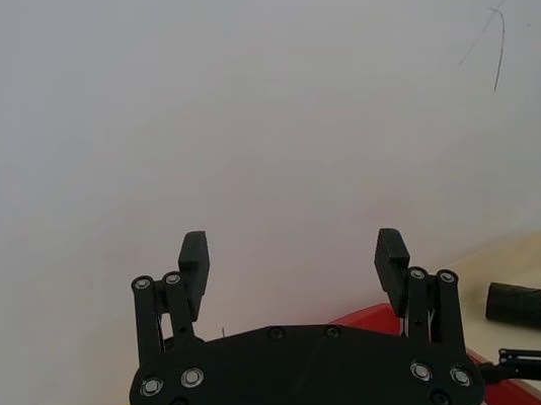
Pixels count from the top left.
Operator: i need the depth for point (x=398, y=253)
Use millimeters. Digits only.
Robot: 156
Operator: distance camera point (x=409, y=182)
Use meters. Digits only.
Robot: 0.54
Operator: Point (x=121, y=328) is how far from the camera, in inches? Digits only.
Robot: 17
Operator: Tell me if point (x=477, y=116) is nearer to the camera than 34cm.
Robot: No.
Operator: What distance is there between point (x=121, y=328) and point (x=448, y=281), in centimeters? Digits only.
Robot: 38
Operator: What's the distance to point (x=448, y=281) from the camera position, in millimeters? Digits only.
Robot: 143
